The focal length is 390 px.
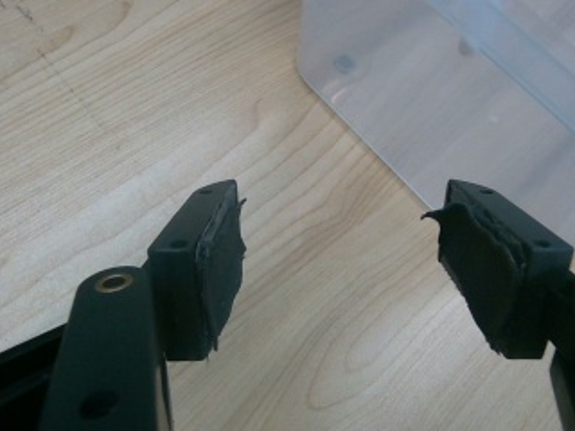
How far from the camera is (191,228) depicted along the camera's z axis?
0.272 ft

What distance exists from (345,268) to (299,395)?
0.058m

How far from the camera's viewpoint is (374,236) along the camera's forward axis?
0.617 ft

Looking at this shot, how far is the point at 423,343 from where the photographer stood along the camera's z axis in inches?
6.76

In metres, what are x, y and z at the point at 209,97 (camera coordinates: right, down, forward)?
(-0.041, -0.062, 0.208)

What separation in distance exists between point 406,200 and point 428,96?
6.1 cm

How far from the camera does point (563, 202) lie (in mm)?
132

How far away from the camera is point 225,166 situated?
19.5 centimetres

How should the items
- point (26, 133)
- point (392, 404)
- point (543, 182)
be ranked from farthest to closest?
1. point (26, 133)
2. point (392, 404)
3. point (543, 182)

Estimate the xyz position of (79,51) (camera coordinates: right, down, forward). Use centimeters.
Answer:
(-10.9, -8.6, 21.1)

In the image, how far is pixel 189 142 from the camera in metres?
0.198

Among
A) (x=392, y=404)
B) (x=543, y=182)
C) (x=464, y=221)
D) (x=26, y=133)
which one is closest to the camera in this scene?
(x=464, y=221)

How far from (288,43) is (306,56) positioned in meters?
0.029

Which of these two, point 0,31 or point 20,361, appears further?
point 0,31

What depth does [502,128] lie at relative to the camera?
0.132 meters

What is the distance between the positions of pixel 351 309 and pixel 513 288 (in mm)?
105

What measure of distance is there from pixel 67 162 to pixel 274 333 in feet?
0.408

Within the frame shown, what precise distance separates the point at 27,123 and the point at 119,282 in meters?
0.161

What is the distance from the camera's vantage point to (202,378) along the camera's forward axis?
0.160m

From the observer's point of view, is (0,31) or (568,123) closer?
(568,123)

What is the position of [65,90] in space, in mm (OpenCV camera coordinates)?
(-111, -63, 202)

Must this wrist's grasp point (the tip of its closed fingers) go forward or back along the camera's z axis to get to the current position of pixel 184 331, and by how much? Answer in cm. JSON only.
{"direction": "back", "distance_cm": 2.7}

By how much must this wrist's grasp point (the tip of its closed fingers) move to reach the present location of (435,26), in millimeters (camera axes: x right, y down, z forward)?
(38, -60, 21)

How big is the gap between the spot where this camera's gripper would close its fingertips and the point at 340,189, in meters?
0.090

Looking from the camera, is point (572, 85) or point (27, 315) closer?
point (572, 85)

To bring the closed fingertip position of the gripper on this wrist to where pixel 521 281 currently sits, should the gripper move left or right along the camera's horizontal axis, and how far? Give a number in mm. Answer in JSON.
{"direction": "right", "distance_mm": 34}

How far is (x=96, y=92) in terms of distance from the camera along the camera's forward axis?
0.203 meters
